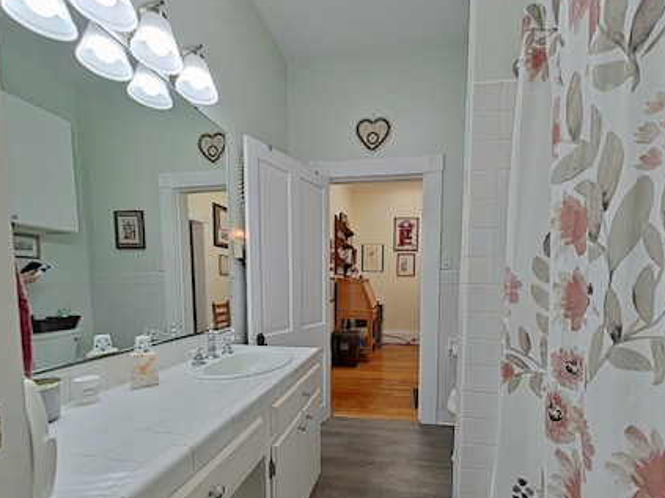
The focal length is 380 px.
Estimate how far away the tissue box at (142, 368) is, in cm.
132.3
